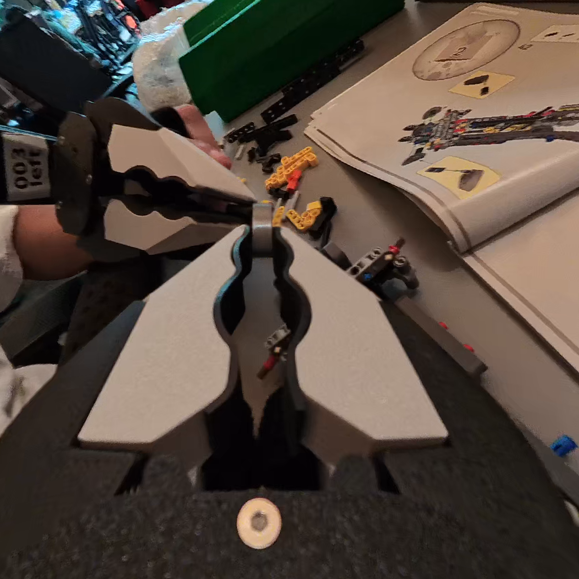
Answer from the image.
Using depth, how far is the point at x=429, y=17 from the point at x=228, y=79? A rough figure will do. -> ~24 cm
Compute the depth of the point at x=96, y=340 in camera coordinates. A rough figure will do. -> ~8 cm
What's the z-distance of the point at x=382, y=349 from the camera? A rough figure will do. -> ~8 cm
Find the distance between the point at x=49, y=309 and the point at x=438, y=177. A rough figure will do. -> ~48 cm
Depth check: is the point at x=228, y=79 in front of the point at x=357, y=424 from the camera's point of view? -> No
